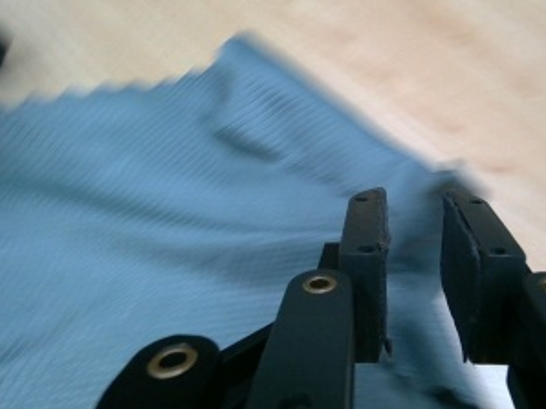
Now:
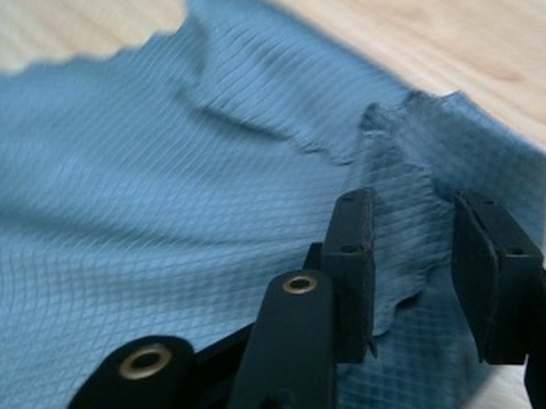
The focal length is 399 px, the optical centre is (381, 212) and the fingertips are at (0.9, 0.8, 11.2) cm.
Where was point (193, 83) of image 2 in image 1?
[214, 113]
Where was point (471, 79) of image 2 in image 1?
[421, 129]
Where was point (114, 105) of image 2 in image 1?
[155, 125]
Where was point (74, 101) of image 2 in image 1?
[127, 118]
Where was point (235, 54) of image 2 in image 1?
[248, 95]
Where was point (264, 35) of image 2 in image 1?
[271, 84]
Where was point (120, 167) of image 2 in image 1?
[159, 169]
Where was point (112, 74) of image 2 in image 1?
[154, 102]
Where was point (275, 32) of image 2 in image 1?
[279, 82]
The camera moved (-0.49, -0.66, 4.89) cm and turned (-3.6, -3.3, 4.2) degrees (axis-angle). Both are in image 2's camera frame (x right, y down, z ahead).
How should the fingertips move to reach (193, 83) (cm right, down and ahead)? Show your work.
Same point in image 1: (214, 113)
Lens distortion: small
Without the rotation = (214, 113) rotated by (3.6, 3.3, -4.2) degrees = (230, 100)
Disparity in x = 230 − 193 = 37 px
Pixels from centre = 230 − 381 = -151 px
Depth = (focal length × move right − pixels from centre × move ahead) ÷ disparity = (399 × (-0.49) − (-151) × 4.89) ÷ 37 = (-195.51 − (-738.39)) ÷ 37 = 542.88 ÷ 37 = 14.7 cm
Right of the camera = (x − centre x) × depth ÷ focal length = (193 − 381) × 14.7 ÷ 399 = -6.9 cm
Down from the camera = (y − centre y) × depth ÷ focal length = (83 − 212) × 14.7 ÷ 399 = -4.8 cm
Offset = (right, down, depth) − fingertips = (-6.9, -4.8, 14.7) − (0.9, 0.8, 11.2) = (-7.8, -5.6, 3.5) cm
Between the fingers? no
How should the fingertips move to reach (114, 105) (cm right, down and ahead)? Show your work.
Same point in image 1: (155, 125)
Lens distortion: small
Without the rotation = (155, 125) rotated by (3.6, 3.3, -4.2) degrees = (175, 117)
Disparity in x = 175 − 114 = 61 px
Pixels from centre = 175 − 381 = -206 px
Depth = (focal length × move right − pixels from centre × move ahead) ÷ disparity = (399 × (-0.49) − (-206) × 4.89) ÷ 61 = (-195.51 − (-1007.34)) ÷ 61 = 811.83 ÷ 61 = 13.3 cm
Right of the camera = (x − centre x) × depth ÷ focal length = (114 − 381) × 13.3 ÷ 399 = -8.9 cm
Down from the camera = (y − centre y) × depth ÷ focal length = (105 − 212) × 13.3 ÷ 399 = -3.6 cm
Offset = (right, down, depth) − fingertips = (-8.9, -3.6, 13.3) − (0.9, 0.8, 11.2) = (-9.8, -4.4, 2.1) cm
Between the fingers? no
